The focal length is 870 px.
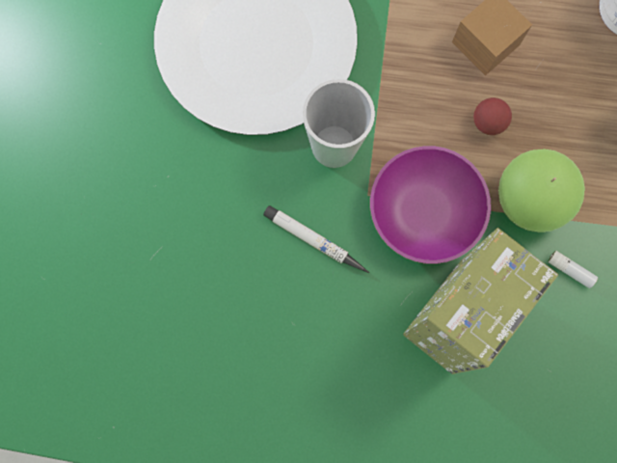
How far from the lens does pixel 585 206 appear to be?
919 millimetres

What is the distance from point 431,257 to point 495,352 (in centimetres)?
18.4

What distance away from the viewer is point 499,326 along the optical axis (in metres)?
0.72

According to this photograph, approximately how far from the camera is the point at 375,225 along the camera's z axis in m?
0.88

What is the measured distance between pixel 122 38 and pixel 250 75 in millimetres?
148

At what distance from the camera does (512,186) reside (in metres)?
0.86

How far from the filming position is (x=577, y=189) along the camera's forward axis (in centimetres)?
85.2

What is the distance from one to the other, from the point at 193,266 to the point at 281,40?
265 mm

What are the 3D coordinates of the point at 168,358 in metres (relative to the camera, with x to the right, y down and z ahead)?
(-0.143, 0.129, 0.884)

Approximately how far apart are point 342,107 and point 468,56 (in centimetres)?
16.6

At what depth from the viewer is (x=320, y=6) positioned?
37.36 inches

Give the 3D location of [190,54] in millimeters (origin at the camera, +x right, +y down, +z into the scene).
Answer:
(-128, -192, 940)

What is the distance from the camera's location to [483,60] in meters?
0.92

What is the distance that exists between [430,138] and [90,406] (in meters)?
0.45

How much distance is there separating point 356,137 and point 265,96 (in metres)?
0.11

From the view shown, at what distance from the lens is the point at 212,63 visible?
942mm

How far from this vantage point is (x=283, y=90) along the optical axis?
937 millimetres

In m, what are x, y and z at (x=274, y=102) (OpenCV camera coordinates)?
(-0.037, -0.138, 0.930)
